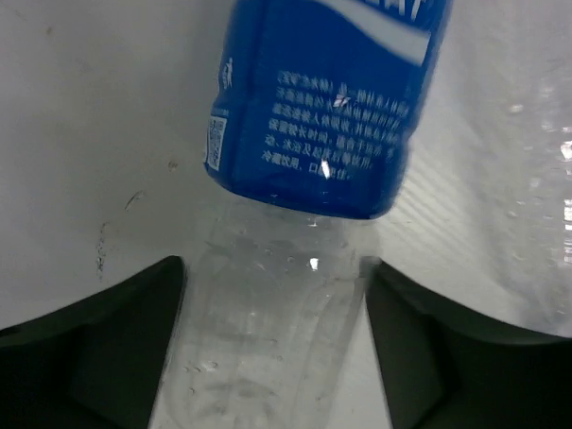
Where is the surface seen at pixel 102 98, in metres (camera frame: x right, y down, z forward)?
(-0.069, -0.044, 0.140)

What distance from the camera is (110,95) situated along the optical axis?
14.0 centimetres

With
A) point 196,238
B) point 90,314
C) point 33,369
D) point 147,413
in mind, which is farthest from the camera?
point 196,238

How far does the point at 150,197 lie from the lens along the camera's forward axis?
0.501ft

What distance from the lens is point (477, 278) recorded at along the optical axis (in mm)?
182

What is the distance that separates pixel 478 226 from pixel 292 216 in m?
0.089

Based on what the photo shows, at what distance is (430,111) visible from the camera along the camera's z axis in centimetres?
15.5

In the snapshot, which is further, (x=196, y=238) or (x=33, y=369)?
(x=196, y=238)

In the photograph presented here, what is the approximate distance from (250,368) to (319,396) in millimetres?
42

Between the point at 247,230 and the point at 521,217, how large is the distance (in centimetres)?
13.0

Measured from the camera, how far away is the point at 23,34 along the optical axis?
0.429 feet

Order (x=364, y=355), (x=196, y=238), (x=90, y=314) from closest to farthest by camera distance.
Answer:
(x=90, y=314), (x=196, y=238), (x=364, y=355)

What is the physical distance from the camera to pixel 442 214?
0.556 ft

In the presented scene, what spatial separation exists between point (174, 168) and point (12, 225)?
7.1 cm

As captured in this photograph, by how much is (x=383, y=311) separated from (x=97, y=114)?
0.126 m

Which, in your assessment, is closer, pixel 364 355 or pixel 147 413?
pixel 147 413

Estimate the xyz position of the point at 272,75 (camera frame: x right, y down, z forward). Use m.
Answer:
(-0.003, -0.035, 0.094)

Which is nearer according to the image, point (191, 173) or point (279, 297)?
point (191, 173)

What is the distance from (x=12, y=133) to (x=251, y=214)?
0.317ft

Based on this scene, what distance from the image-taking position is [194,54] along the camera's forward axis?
139 millimetres

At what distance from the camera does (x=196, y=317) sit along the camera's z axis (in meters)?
0.172

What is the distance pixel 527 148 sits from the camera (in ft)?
0.539

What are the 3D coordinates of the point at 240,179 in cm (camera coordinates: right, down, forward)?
(-1.2, -0.9, 9.9)
